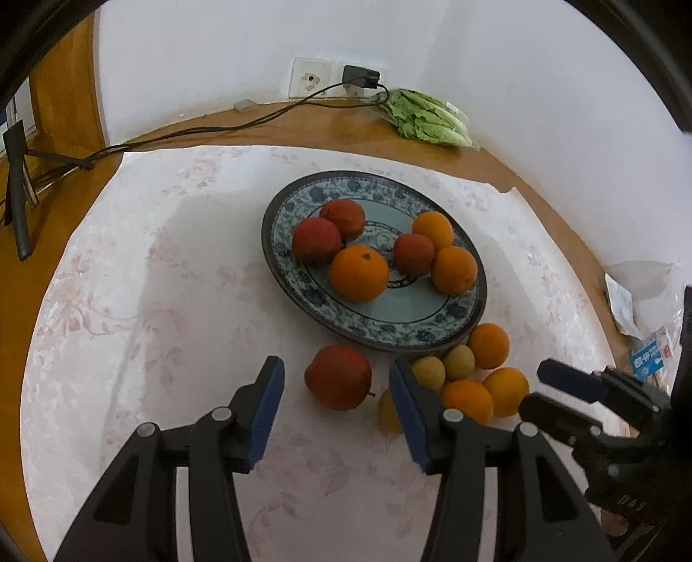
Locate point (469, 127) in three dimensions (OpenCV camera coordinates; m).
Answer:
(0.349, -0.439, 0.528)

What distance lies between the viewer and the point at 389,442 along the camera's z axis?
127 millimetres

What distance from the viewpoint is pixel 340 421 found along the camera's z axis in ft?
0.423

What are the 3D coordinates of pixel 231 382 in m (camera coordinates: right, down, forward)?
(-0.055, 0.045, 0.127)

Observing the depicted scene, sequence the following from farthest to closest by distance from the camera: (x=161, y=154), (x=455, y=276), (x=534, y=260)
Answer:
1. (x=534, y=260)
2. (x=161, y=154)
3. (x=455, y=276)

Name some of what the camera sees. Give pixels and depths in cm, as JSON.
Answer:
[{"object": "loose red apple", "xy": [338, 376], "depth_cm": 11.6}, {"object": "blue-and-white patterned plate", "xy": [376, 335], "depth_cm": 15.1}]

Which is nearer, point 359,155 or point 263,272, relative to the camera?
point 263,272

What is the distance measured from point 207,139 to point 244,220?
183mm

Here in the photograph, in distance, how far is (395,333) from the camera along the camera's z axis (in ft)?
0.513

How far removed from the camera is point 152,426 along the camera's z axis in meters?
0.064

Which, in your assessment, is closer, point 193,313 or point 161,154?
point 193,313

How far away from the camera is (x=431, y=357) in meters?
0.141

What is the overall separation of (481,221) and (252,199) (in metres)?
0.252

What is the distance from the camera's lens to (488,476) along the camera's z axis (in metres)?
0.122

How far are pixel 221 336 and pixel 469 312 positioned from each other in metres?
0.163

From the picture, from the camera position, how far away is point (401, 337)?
0.153m

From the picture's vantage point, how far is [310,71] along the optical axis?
365mm

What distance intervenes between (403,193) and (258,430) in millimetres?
233
